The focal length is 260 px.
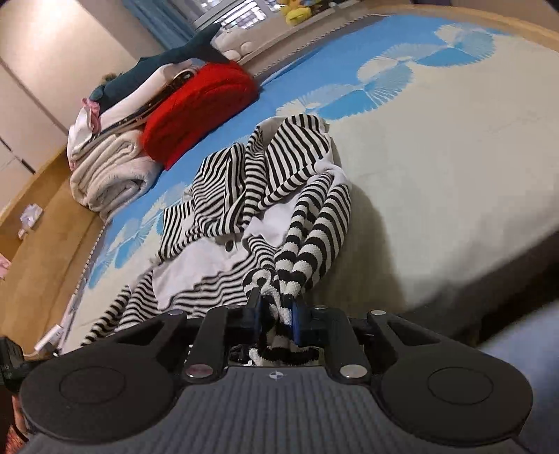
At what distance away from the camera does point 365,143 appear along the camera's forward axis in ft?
1.337

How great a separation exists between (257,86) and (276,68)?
0.179 metres

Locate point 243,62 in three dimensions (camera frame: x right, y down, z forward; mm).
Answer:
(-202, -987, 1241)

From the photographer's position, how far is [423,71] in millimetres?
433

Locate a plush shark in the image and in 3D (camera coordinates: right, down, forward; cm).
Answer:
(156,64), at (-58.3, -81.8, 94.5)

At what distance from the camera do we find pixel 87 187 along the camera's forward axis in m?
1.166

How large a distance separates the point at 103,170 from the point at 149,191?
320 mm

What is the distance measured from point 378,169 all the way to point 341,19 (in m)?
1.356

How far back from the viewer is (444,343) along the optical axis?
0.203 feet

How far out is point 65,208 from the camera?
113.1cm

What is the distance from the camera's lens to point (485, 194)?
23.0 centimetres

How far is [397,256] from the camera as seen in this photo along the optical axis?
0.876ft

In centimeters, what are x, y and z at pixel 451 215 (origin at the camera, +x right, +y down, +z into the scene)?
(19.5, -2.3, 24.8)

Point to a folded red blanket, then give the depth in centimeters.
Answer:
(199,108), 95.0 centimeters

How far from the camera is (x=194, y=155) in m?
0.984

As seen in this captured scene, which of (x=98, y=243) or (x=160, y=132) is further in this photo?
(x=98, y=243)

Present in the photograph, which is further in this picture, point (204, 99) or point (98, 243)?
point (98, 243)

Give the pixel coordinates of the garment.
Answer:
(290,157)

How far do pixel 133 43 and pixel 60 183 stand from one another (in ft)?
3.496

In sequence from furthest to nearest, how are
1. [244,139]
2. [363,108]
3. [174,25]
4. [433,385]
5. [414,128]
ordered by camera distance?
[174,25] → [244,139] → [363,108] → [414,128] → [433,385]
